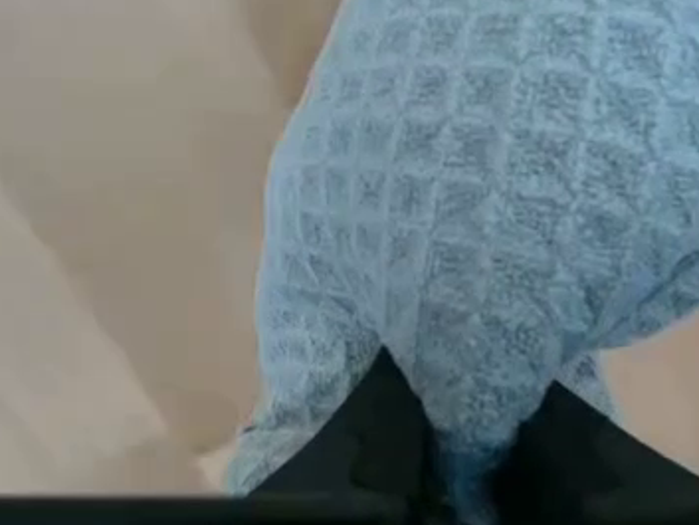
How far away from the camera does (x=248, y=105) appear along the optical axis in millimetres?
196

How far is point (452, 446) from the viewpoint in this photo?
3.07 inches

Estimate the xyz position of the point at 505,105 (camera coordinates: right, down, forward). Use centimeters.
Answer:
(1.9, -1.9, 7.8)

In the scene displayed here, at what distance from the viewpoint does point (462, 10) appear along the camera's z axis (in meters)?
0.084

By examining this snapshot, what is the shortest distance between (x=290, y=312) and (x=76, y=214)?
0.434 feet

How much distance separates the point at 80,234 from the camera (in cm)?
20.7

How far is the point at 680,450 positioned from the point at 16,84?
253 mm

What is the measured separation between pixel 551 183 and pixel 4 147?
0.180m

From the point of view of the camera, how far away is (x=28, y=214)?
0.674 ft

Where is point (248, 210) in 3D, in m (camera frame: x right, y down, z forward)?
(-0.031, -0.016, 0.205)

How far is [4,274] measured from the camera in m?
0.211

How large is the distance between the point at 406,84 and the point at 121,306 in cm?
15.7

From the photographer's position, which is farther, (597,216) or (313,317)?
(313,317)

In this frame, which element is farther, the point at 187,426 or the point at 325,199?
the point at 187,426

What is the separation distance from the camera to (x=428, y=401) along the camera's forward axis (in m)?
0.079

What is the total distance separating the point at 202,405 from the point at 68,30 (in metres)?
0.124

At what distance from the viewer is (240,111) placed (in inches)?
7.73

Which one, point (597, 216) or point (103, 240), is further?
point (103, 240)

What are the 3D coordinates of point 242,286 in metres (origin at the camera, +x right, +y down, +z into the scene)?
(-0.034, 0.008, 0.212)

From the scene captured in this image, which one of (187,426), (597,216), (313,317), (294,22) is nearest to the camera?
(597,216)

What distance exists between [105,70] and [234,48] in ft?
0.126

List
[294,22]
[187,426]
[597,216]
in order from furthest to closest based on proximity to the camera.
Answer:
[187,426] → [294,22] → [597,216]

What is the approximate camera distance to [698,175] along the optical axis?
0.076 metres
